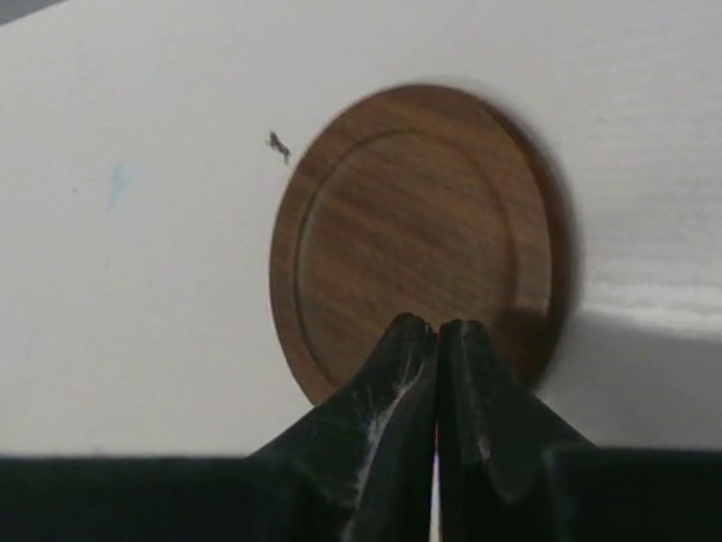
The point at (695, 426) has a depth from the camera of 5.3in.
From the viewpoint of this photo, the point at (542, 187) is 6.0in away.
Between the point at (433, 57) and the point at (148, 316), the greater distance from the camera belongs to the point at (148, 316).
Of the point at (232, 120) and the point at (532, 237), the camera is farther from the point at (232, 120).
The z-distance from the camera to the point at (547, 19) is 6.2in.
Going straight from the point at (542, 187) to the point at (532, 237) covers 0.4in.
